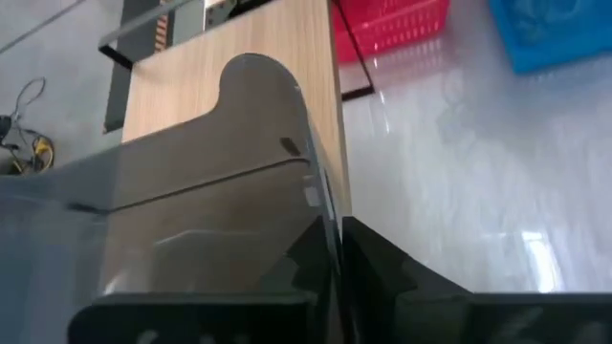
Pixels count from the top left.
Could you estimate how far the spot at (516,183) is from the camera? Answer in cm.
25.8 centimeters
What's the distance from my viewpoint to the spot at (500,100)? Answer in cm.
28.1 centimeters
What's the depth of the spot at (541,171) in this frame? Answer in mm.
253 millimeters
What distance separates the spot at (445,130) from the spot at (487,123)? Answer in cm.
3.6 centimeters
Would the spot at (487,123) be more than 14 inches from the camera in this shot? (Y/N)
N
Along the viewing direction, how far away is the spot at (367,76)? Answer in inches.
13.4 inches
